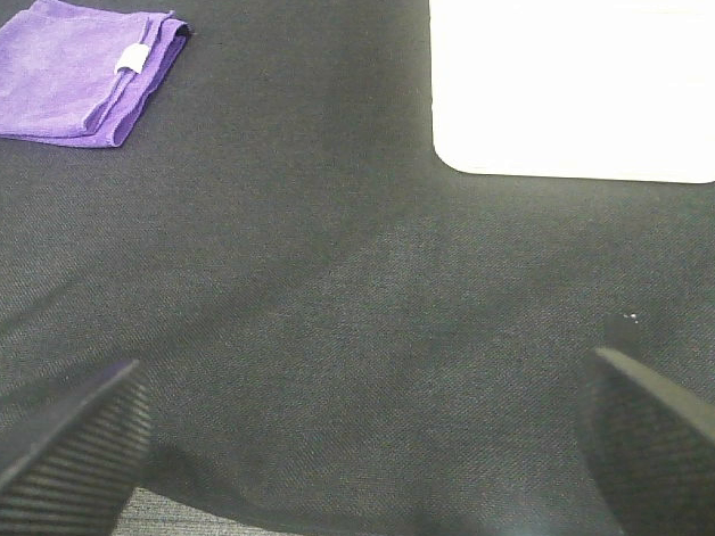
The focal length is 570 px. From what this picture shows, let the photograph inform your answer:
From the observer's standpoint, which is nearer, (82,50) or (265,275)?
(265,275)

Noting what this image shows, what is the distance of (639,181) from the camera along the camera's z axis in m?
0.417

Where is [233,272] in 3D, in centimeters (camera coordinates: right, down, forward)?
(-8.6, 0.3, 39.6)

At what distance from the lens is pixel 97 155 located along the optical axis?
46.3cm

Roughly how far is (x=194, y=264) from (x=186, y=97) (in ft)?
0.582

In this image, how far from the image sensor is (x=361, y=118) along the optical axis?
1.540ft

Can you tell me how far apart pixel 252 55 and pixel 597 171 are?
1.040 ft

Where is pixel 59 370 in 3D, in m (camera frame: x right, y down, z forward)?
(-0.187, 0.064, 0.364)

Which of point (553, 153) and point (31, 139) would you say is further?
point (31, 139)

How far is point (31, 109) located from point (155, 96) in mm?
103

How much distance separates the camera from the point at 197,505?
0.318 metres

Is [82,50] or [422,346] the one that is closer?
[422,346]

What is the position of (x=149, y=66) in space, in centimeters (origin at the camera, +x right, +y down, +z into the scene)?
(-18.5, -18.0, 50.7)

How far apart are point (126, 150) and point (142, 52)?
107 mm

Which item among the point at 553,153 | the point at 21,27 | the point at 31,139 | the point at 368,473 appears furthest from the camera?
the point at 21,27

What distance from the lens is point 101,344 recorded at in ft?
1.221

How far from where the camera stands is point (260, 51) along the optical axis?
52.2cm

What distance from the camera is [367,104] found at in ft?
1.568

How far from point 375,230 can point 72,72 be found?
323 millimetres

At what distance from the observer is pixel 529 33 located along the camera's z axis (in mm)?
327

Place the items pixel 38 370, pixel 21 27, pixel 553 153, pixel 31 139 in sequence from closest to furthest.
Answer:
pixel 38 370
pixel 553 153
pixel 31 139
pixel 21 27

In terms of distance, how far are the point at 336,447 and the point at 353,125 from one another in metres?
0.258

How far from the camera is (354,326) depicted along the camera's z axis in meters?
0.369
